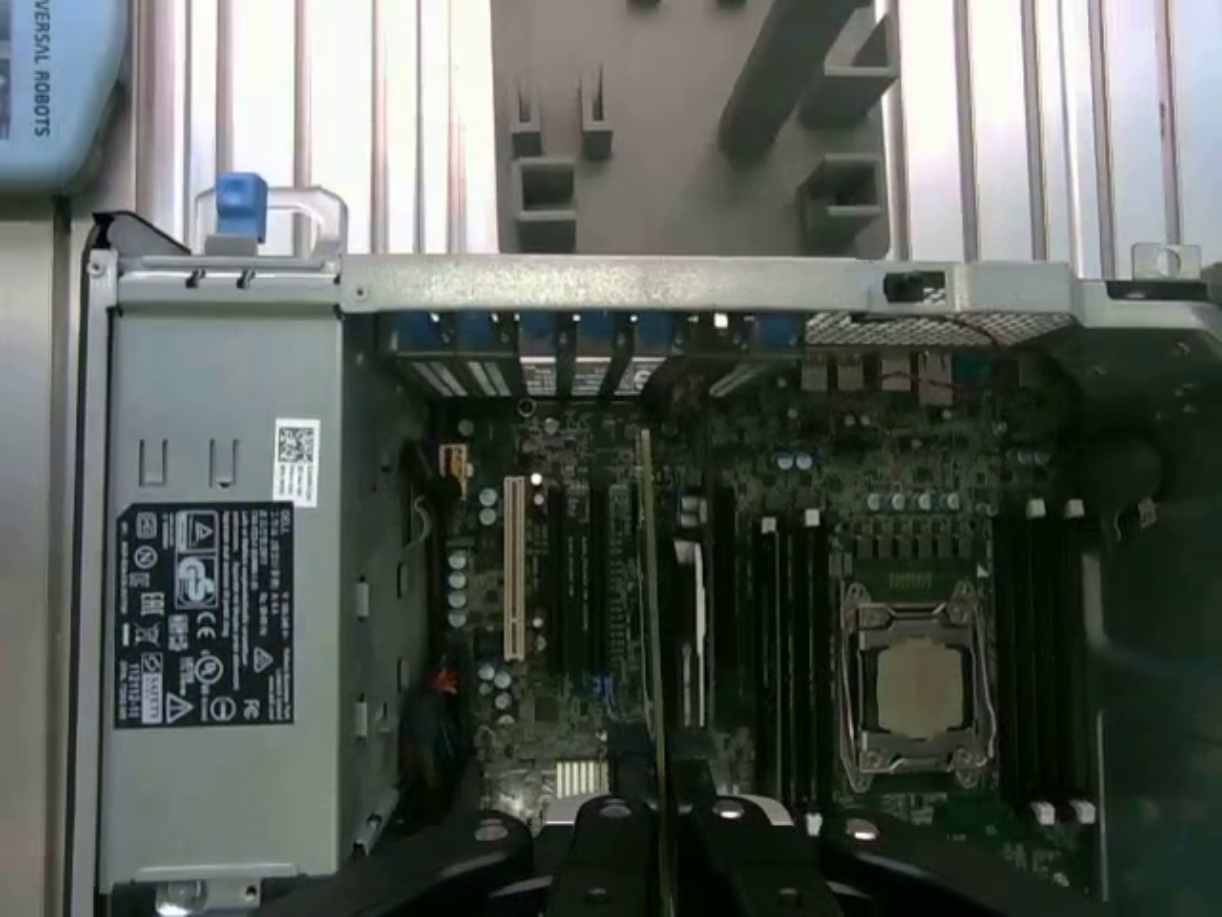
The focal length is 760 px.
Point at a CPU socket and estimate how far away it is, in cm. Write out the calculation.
Pixel: (913, 702)
Edges: (911, 605), (919, 773)
Span in pixels = √((919 - 911)² + (773 - 605)²) = 168 px
Actual span ≈ 8.2 cm
Depth = focal length · actual span / span in pixels = 760 · 8.2 / 168 = 37.1 cm
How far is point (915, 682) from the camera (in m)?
0.37
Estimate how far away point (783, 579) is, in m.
0.37
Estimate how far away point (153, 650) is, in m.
0.21
